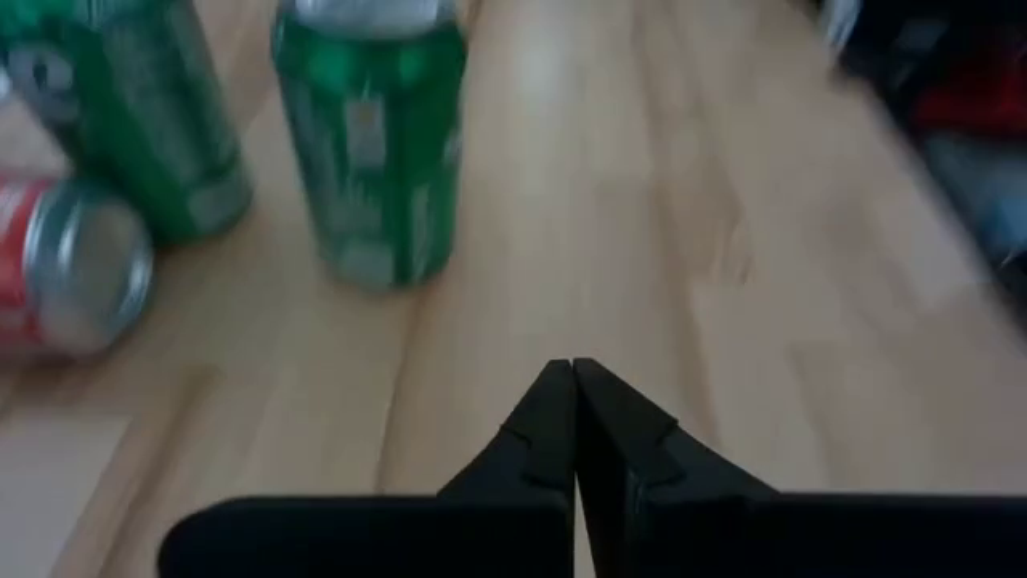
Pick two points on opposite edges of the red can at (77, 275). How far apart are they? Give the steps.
Real size ≈ 6.6 cm
Opposite edges: (77, 182), (77, 358)
Size in the image = 358 - 182 = 176 px
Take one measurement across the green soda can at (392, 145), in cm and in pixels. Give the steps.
Real size ≈ 5.8 cm
Opposite edges: (294, 145), (459, 145)
Size in the image = 459 - 294 = 165 px
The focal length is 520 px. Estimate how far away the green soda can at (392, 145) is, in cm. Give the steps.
Distance from the camera = focal length * real size / size in the image = 520 * 5.8 / 165 = 18.3 cm
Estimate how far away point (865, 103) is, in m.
0.424
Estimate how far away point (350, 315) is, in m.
0.233
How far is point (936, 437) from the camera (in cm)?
23.7
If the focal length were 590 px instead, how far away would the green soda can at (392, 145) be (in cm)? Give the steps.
Distance from the camera = focal length * real size / size in the image = 590 * 5.8 / 165 = 20.7 cm
